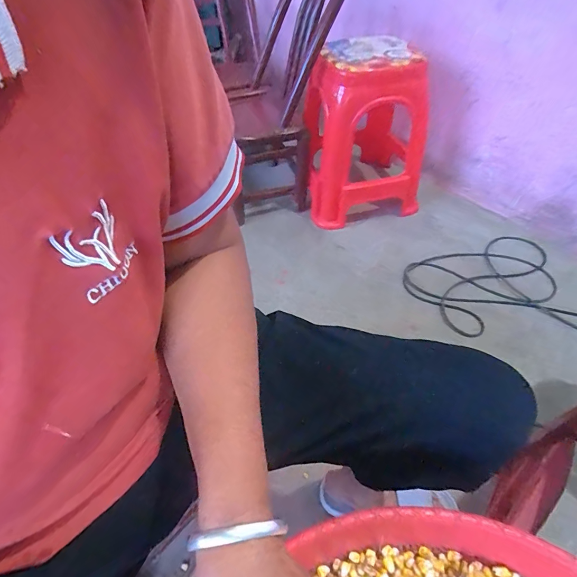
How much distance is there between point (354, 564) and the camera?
300 mm

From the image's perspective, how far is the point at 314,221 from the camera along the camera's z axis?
123.9 centimetres

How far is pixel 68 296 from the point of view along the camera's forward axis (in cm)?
17.2

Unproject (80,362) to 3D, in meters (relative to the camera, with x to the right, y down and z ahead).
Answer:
(-0.114, 0.040, 0.192)

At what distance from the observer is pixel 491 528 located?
11.30 inches

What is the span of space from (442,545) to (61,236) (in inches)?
14.75

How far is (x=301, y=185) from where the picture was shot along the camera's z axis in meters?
1.210

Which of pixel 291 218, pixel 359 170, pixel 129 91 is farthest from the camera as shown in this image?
pixel 359 170

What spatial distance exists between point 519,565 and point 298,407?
8.88 inches

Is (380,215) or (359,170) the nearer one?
(380,215)

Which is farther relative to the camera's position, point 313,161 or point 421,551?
point 313,161

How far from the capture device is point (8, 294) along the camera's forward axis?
0.150 m

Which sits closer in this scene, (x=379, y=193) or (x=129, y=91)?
(x=129, y=91)

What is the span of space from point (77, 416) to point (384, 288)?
938 mm

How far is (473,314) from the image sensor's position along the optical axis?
962 millimetres

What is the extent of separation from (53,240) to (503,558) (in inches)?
15.84

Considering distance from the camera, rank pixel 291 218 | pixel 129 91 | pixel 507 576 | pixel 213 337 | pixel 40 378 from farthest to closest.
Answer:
pixel 291 218 > pixel 507 576 > pixel 213 337 > pixel 40 378 > pixel 129 91

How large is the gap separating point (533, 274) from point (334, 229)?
625 mm

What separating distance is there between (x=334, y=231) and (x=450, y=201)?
48.0cm

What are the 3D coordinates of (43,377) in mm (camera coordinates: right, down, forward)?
(-124, 45, 178)

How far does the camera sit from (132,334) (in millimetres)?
222

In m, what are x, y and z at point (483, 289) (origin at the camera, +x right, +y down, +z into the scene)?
(0.568, 0.002, 1.020)

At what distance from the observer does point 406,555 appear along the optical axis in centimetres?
30.7
